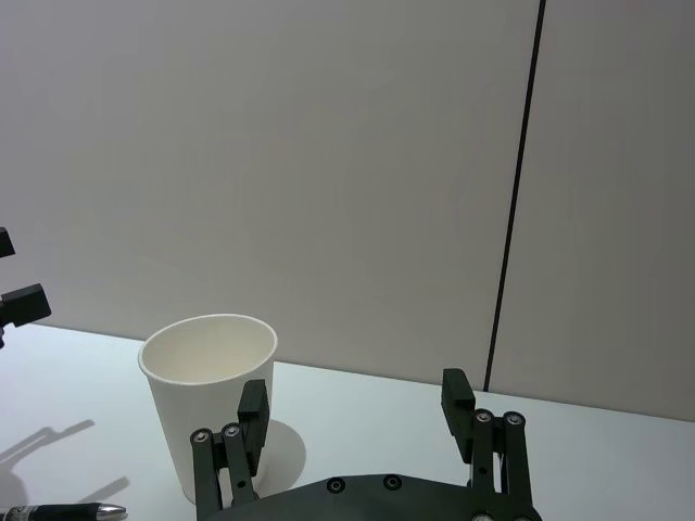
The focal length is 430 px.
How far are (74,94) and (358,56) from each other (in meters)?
0.287

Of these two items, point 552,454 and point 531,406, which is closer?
point 552,454

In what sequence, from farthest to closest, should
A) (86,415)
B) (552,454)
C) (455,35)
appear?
(86,415), (552,454), (455,35)

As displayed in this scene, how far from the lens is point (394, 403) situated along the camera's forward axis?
1.354 feet

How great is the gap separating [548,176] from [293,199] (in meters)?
0.223

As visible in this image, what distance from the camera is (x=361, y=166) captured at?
0.380 meters

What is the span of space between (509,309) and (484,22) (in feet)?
0.798

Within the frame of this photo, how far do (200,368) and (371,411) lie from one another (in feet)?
0.542

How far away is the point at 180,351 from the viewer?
0.315 m

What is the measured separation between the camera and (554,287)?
0.379 meters

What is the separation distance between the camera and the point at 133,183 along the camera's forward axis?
44.0 centimetres

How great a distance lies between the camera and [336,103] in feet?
1.198

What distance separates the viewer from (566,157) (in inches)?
13.38

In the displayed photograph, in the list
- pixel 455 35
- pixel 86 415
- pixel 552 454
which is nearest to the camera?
pixel 455 35

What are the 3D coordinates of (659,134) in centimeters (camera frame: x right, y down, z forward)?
(23.7, -9.6, 31.8)

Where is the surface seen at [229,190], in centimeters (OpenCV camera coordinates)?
(-11.2, -6.9, 41.8)

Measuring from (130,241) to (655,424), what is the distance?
1.800 feet

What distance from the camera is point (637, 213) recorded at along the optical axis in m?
0.341

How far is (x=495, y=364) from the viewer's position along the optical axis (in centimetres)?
42.0

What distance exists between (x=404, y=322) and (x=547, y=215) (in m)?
0.165

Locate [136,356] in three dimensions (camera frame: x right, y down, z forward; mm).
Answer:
(-235, 108, 479)

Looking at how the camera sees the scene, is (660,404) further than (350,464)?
Yes
